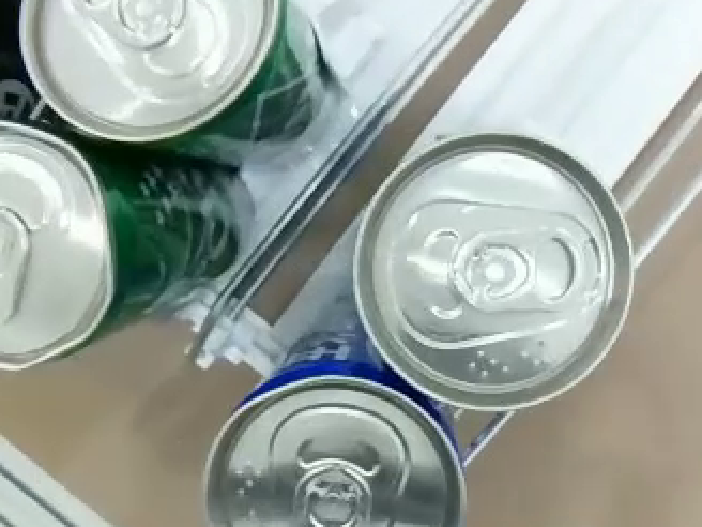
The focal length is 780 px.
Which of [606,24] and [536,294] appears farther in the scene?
[606,24]

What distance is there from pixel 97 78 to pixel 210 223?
3.01 inches

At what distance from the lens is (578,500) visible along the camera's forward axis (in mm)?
284

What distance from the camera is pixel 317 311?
0.27m

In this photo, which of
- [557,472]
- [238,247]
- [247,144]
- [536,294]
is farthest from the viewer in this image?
[557,472]

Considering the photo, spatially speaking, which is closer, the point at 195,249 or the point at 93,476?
the point at 195,249

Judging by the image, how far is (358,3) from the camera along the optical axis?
0.862 feet

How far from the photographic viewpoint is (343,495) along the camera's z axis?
14.2 centimetres

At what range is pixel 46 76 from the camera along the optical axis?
13.8cm

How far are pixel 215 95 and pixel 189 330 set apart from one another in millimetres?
162

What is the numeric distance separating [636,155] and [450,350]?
0.17m

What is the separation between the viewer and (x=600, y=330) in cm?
13.6

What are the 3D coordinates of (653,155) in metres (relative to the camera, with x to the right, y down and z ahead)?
(0.111, -0.042, 0.271)

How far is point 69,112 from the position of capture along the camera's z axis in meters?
0.14

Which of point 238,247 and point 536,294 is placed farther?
point 238,247

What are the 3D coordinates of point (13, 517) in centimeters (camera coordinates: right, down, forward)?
(-21.8, 15.9, 45.0)

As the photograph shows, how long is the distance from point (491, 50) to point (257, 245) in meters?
0.11

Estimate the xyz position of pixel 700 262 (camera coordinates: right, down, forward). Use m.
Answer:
(0.131, -0.003, 0.274)

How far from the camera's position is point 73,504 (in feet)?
1.46

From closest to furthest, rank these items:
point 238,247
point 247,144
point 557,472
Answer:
point 247,144
point 238,247
point 557,472

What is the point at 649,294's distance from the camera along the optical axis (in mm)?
276

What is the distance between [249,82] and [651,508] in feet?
0.78
